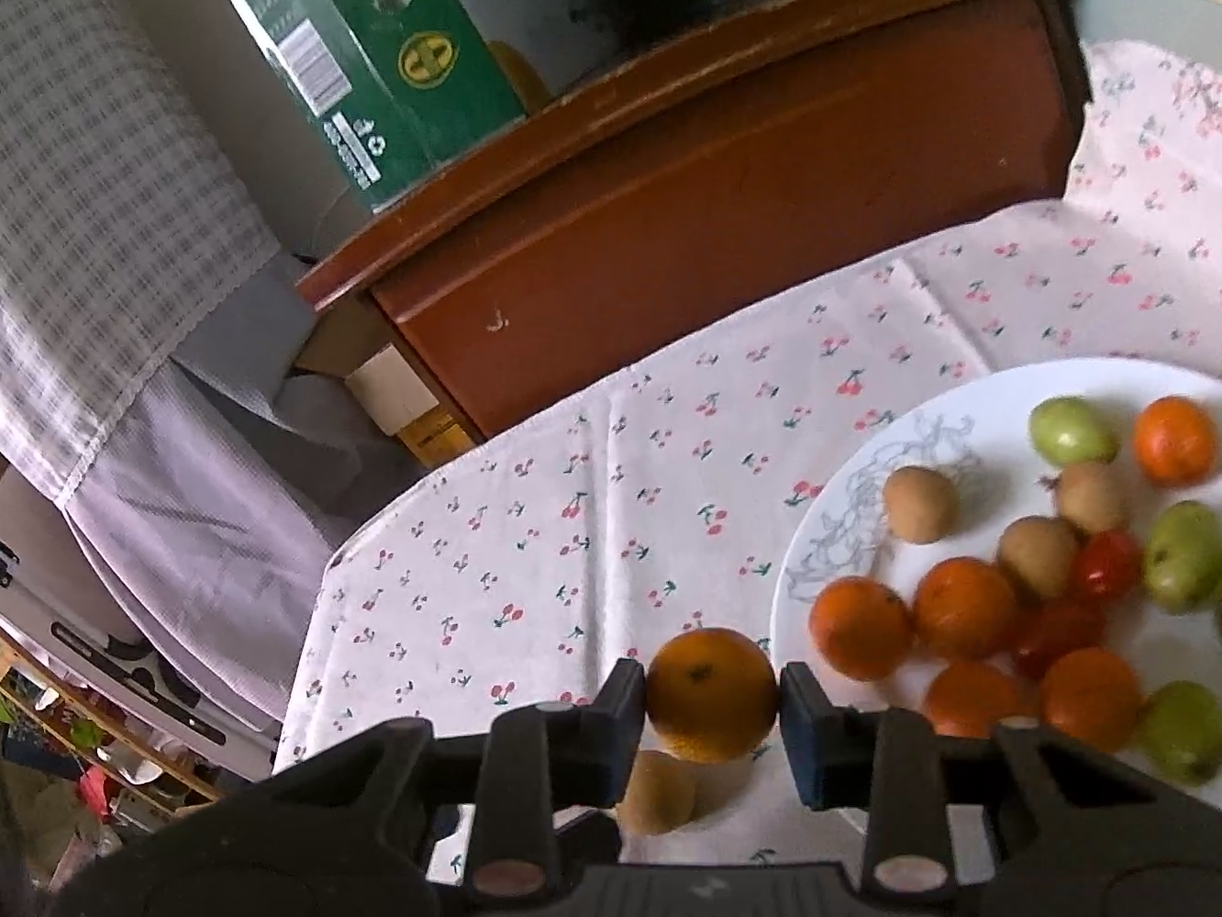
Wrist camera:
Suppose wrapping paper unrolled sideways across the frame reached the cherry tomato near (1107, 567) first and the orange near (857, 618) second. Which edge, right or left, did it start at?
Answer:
right
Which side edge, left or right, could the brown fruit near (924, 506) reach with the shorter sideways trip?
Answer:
right
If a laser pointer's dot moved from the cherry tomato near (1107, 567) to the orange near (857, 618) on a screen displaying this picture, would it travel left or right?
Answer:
left
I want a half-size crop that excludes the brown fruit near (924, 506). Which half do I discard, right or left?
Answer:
right
